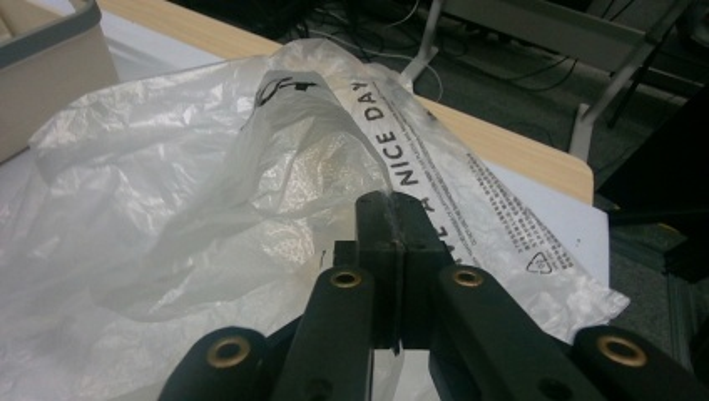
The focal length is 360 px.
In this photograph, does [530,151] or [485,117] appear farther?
[485,117]

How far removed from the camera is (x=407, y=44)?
1793 mm

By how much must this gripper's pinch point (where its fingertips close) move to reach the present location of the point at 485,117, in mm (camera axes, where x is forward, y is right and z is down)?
(1401, 541, -348)

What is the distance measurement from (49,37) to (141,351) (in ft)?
0.85

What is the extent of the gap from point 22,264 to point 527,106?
1.73m

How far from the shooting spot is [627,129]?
1574mm

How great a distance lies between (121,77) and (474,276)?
1.486 feet

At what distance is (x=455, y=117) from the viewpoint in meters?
0.46

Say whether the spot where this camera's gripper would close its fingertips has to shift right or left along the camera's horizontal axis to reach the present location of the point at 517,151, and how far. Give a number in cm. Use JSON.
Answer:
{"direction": "right", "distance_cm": 18.6}

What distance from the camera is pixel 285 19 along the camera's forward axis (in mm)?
1682

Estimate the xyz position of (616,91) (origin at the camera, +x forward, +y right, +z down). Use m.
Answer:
(1.381, 1.005, -0.416)

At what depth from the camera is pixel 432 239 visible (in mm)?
85

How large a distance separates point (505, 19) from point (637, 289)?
1.12 metres

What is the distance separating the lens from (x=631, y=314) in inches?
40.25

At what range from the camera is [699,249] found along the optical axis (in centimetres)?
104.2

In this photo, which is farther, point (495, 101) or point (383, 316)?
point (495, 101)

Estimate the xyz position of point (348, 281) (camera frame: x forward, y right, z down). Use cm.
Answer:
(7.6, -0.1, 1.7)

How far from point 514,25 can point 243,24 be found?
1.19 m

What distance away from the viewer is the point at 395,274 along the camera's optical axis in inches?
3.24

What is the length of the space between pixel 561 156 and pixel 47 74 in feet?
1.73

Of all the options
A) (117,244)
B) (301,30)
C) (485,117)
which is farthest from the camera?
(301,30)

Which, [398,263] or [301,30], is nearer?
[398,263]

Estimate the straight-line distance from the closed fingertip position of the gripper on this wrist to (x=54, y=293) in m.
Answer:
0.26

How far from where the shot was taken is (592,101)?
1682 mm

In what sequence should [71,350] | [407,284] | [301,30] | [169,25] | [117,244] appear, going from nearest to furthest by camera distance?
1. [407,284]
2. [71,350]
3. [117,244]
4. [169,25]
5. [301,30]

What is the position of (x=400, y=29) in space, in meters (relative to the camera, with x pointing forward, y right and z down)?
(1.876, 0.241, -0.883)

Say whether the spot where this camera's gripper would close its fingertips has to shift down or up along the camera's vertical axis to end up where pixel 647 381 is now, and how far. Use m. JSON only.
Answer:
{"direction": "down", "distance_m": 0.019}
